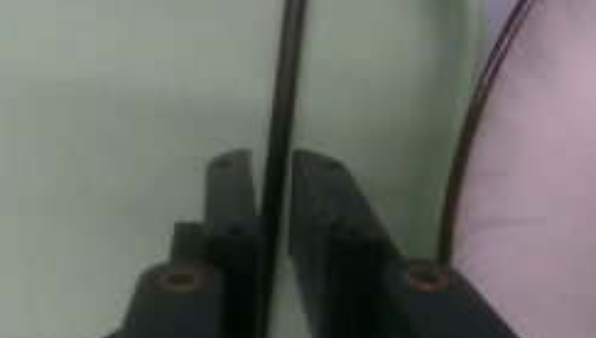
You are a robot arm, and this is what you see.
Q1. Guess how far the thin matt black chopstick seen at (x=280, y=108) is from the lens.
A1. Approximately 10.3 cm

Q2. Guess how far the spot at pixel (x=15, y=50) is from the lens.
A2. Approximately 11.6 cm

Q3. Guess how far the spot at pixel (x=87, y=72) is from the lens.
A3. Approximately 11.7 cm

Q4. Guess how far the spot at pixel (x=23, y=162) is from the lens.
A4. Approximately 12.1 cm

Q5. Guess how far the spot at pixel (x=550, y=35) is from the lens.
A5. Approximately 10.7 cm

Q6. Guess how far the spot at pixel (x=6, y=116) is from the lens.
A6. Approximately 11.9 cm

